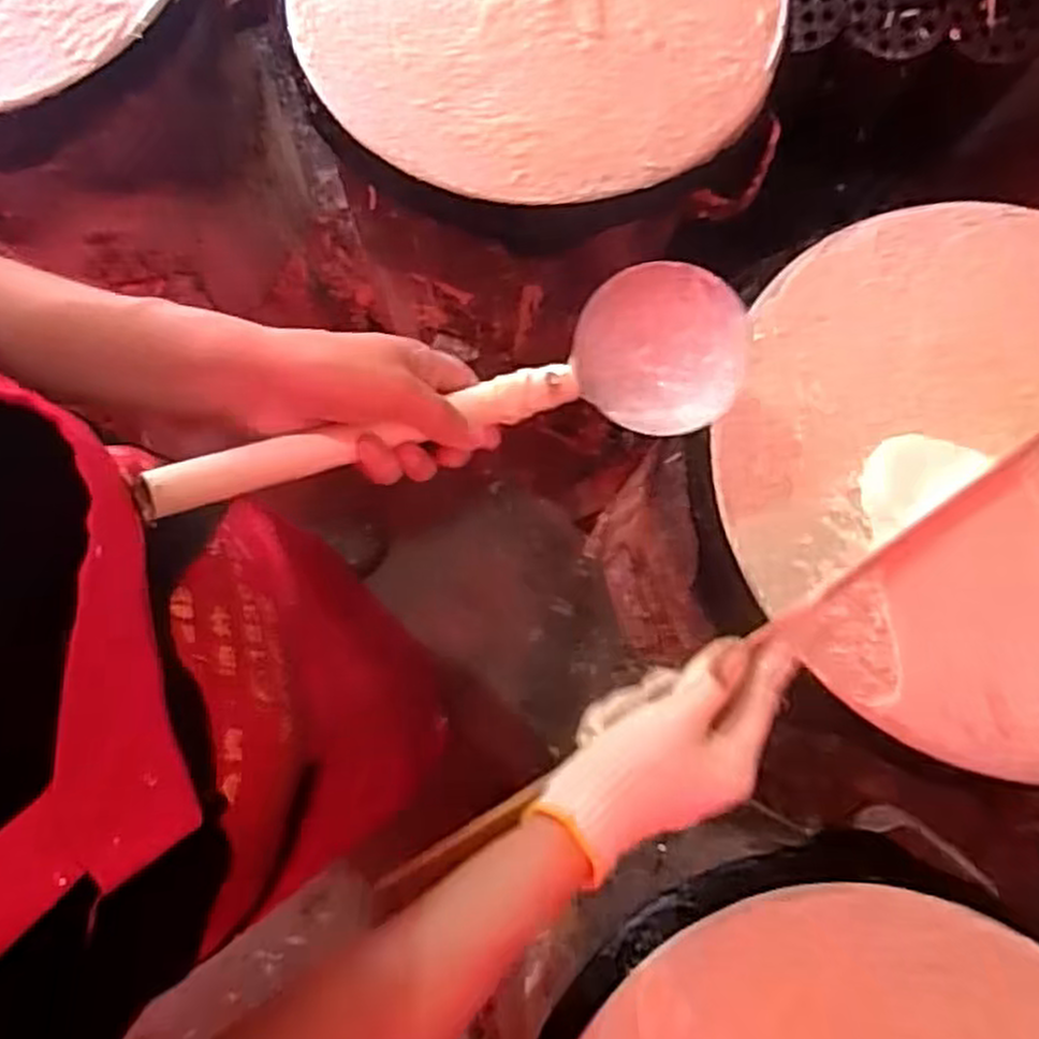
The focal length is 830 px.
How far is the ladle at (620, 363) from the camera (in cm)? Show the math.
Endpoints: (141, 474), (743, 374)
Physical size ≈ 30.6 cm
Apparent size = √((743 - 141)² + (474 - 374)²) = 610 px
Distance from the camera = focal length · physical size / apparent size = 830 · 30.6 / 610 = 41.6 cm
